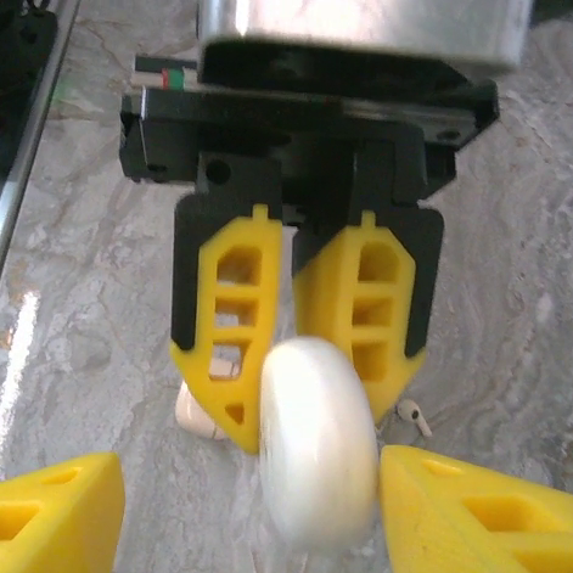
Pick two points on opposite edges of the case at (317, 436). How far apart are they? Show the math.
Real size ≈ 4.5 cm
Endpoints: (315, 337), (321, 548)
Size in the image = √((321 - 315)² + (548 - 337)²) = 211 px
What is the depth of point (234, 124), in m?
0.11
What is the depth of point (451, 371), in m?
0.37
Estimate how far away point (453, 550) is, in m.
0.06
